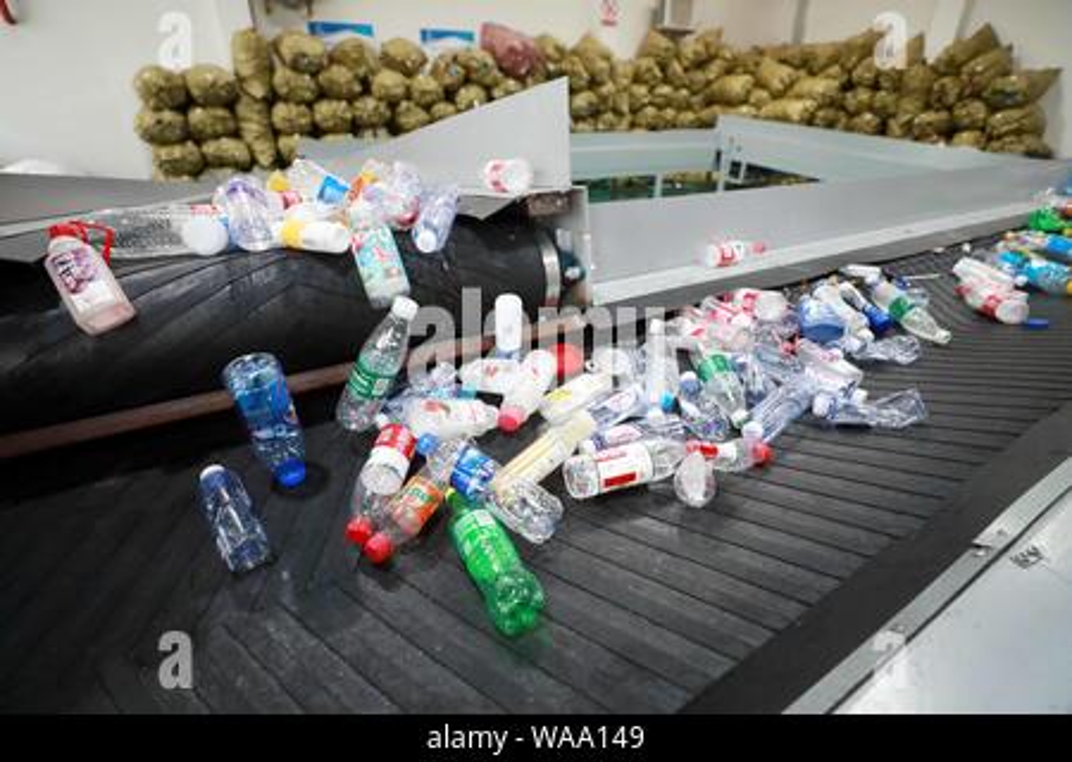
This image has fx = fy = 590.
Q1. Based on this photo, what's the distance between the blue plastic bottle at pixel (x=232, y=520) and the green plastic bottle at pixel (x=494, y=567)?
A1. 39.5 cm.

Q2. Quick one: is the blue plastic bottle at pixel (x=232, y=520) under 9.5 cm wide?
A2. Yes.

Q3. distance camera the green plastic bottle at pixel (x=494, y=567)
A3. 76.8 cm.

